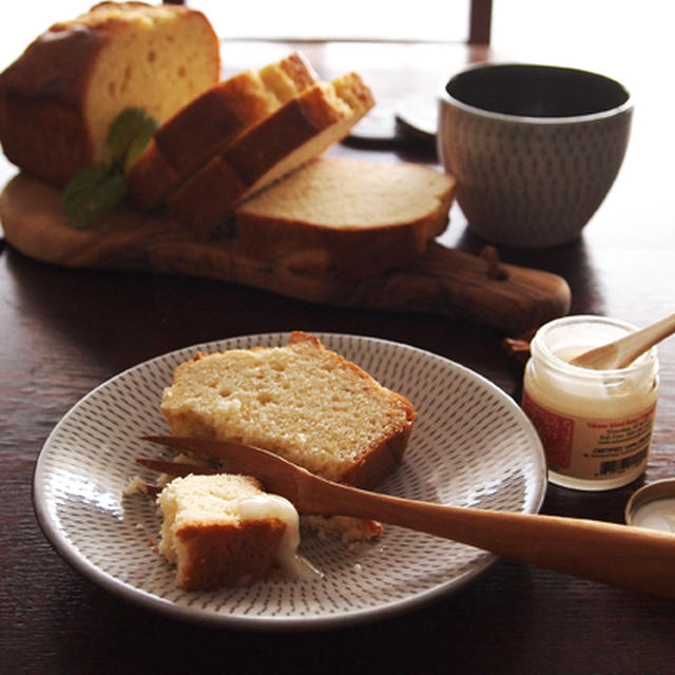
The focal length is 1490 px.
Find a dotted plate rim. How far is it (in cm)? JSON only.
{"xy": [434, 467], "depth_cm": 48.9}
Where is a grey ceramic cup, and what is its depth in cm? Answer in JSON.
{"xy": [531, 148], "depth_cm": 62.6}
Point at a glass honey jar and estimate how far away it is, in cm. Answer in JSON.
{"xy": [590, 404], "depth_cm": 47.8}
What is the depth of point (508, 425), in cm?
48.0
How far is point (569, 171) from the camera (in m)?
0.632
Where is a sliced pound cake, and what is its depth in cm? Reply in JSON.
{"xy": [294, 407], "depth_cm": 48.9}
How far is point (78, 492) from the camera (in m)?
0.459
